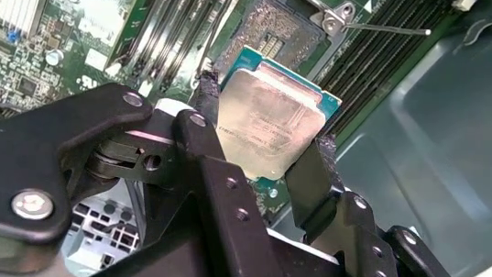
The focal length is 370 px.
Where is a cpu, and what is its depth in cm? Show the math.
Pixel: (272, 116)
Opposite edges: (219, 93), (307, 146)
Size in pixels = √((307 - 219)² + (146 - 93)²) = 103 px
Real size ≈ 4.3 cm
Depth = focal length · real size / size in pixels = 370 · 4.3 / 103 = 15.4 cm
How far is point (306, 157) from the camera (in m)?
0.150
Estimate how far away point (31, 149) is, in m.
0.071
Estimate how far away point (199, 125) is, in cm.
10.9
